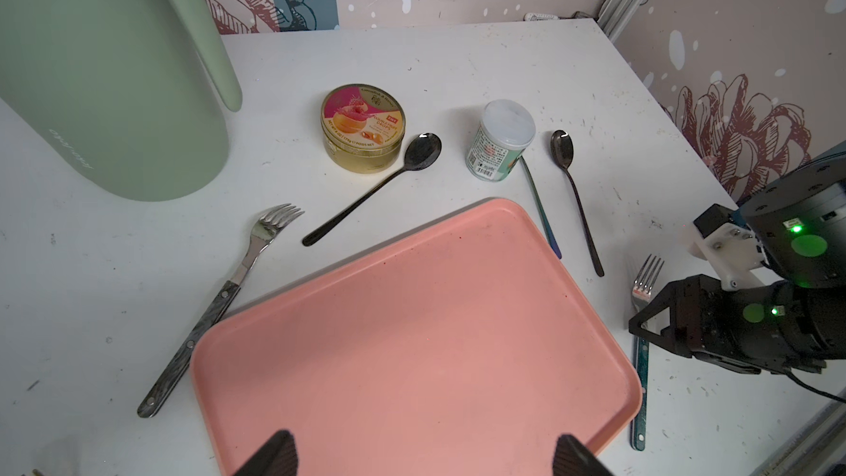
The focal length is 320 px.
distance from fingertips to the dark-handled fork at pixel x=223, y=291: 27.1 cm
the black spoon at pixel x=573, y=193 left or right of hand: right
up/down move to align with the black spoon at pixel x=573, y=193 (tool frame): 3.4 cm down
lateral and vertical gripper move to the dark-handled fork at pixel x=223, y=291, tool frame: 18.5 cm left, 6.5 cm down
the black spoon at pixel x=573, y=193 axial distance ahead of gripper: 38.6 cm
